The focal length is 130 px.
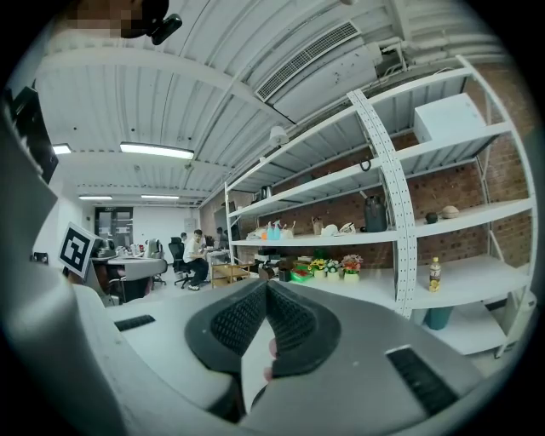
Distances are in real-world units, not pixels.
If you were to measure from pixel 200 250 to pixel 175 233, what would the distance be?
291.9 cm

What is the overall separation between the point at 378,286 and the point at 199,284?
319.0 cm

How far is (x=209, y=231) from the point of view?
4561 mm

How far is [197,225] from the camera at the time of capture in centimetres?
531.6

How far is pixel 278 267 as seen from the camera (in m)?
1.405

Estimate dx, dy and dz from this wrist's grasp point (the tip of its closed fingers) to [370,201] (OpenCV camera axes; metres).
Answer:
(0.611, -0.150, 0.556)

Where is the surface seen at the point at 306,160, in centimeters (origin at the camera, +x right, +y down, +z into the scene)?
(41.2, -64.8, 136.8)

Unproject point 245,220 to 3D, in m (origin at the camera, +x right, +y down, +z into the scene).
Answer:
(-0.508, 0.074, 2.678)

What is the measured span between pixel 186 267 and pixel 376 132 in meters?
3.601

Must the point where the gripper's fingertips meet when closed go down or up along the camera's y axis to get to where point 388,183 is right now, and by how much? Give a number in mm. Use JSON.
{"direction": "up", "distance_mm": 236}

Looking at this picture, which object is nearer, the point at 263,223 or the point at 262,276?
the point at 262,276

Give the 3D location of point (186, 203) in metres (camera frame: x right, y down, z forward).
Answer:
(-3.626, -0.592, 5.075)

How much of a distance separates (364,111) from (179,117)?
2213mm

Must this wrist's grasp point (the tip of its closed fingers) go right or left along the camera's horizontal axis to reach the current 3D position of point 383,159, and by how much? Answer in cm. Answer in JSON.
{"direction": "right", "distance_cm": 63.7}

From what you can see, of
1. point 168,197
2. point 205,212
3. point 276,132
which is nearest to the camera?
point 276,132

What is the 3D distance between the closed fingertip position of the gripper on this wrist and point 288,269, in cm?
119.5

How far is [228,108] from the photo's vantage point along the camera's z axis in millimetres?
1453

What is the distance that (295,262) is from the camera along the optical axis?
58.69 inches

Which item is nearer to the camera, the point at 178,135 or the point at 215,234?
the point at 178,135

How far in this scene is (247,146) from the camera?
2411 millimetres

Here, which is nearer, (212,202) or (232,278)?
(232,278)

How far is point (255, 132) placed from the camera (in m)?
2.056

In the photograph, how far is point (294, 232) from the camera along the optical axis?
1.808 metres

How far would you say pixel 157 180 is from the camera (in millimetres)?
2941

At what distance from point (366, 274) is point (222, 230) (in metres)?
2.680

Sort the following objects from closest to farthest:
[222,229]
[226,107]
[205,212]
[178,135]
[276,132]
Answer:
[276,132] < [226,107] < [178,135] < [222,229] < [205,212]

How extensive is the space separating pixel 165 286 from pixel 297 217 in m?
3.357
